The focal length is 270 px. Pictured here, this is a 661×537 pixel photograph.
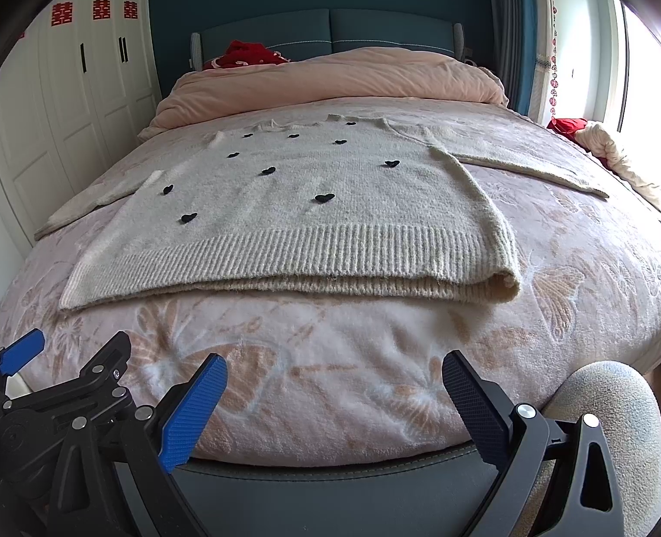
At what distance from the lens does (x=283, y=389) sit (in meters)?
0.134

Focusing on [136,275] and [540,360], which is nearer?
[540,360]

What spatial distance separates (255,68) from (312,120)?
0.832 meters

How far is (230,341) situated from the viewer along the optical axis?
15.7 cm

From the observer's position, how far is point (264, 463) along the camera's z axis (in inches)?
4.22

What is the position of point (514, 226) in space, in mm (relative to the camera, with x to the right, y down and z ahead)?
(187, -46, 226)

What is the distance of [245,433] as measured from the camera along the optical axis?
0.116 meters

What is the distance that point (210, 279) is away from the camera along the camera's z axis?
0.196 metres

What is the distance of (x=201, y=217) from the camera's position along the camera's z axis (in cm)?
27.1

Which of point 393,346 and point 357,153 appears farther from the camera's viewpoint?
point 357,153

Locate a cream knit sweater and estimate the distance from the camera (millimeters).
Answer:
(299, 207), 261 millimeters

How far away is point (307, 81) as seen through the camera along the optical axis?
2.952 feet

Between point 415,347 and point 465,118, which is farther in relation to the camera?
point 465,118

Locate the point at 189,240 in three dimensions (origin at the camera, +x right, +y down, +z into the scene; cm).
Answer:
(-13.9, -2.9, 23.9)

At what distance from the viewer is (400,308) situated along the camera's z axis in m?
0.170

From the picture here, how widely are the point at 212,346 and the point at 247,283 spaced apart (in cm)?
5.5

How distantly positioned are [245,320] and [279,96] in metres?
1.042

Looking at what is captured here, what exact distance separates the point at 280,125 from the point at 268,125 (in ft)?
0.144
